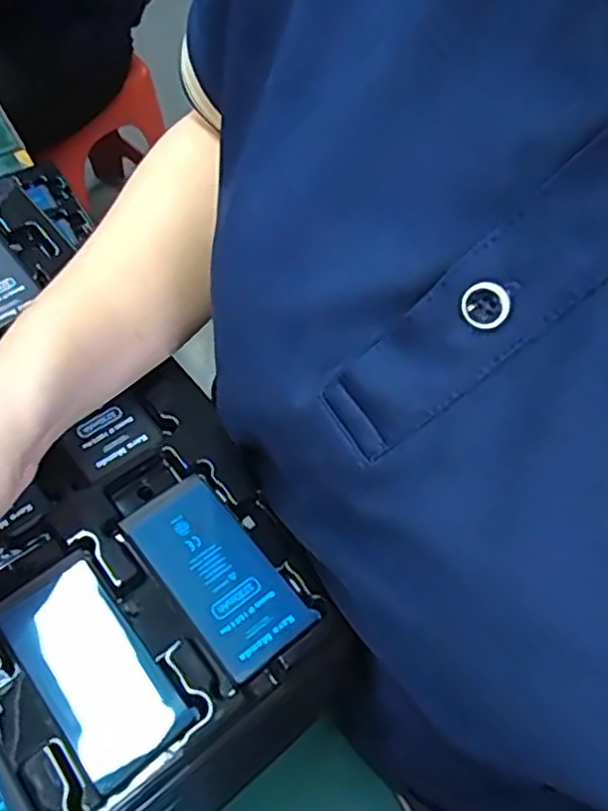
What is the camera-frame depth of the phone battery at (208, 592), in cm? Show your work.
Edge pixels: (152, 500), (280, 652)
Actual span across the view ≈ 8.6 cm
Span in the image = sqrt((280 - 152)^2 + (652 - 500)^2) = 199 px
Focal length ≈ 710 px
Depth = focal length * actual span / span in the image = 710 * 8.6 / 199 = 30.7 cm
